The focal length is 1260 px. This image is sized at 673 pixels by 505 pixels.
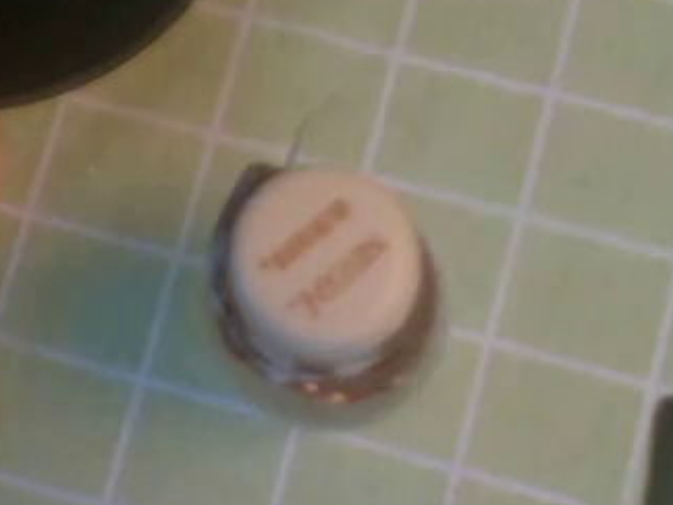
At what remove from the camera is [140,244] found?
0.38 m

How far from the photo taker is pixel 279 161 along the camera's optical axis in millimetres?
386

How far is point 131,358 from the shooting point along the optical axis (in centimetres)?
37.8

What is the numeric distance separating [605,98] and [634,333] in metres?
0.07

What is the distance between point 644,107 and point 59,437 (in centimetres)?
20.3

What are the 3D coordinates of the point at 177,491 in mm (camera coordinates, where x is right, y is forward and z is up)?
(-47, 370, -71)

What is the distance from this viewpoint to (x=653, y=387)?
377mm

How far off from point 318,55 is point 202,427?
12.0 centimetres

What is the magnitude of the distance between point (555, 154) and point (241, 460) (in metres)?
0.13

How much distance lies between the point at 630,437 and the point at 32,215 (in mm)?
192

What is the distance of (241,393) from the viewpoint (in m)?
0.37

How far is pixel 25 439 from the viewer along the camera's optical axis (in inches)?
14.82

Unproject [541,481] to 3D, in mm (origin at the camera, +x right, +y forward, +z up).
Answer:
(60, 375, -68)

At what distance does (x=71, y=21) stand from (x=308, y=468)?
15.0 cm

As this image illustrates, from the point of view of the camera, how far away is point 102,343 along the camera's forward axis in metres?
0.38

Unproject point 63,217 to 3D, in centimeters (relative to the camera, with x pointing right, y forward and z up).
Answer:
(-8.4, 38.5, 1.1)

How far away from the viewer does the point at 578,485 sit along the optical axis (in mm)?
375

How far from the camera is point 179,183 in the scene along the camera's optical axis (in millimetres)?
387
